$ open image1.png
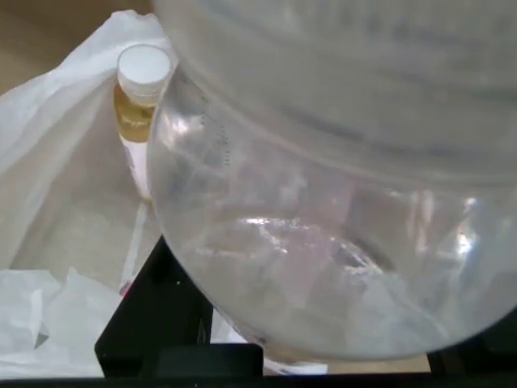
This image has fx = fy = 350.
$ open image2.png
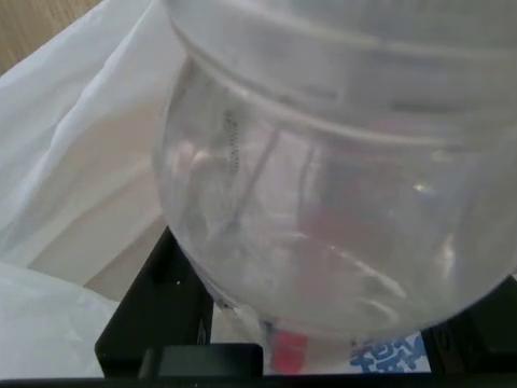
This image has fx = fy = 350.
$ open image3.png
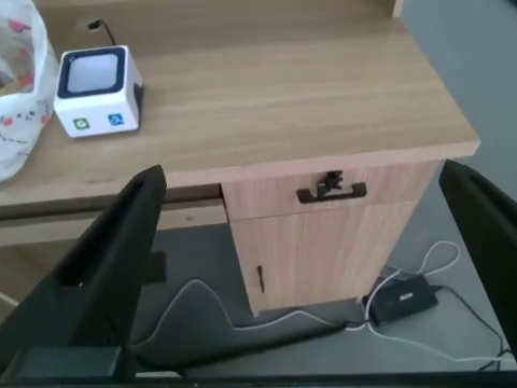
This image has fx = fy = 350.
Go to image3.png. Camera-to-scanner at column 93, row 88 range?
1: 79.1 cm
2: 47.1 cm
2
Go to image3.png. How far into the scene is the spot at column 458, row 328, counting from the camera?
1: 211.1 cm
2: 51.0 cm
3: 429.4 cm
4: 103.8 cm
4
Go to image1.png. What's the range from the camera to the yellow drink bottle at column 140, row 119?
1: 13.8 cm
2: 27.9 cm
2
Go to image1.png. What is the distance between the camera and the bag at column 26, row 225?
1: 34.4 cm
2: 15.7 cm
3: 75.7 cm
1
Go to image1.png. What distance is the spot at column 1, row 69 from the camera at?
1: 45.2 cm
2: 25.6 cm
1
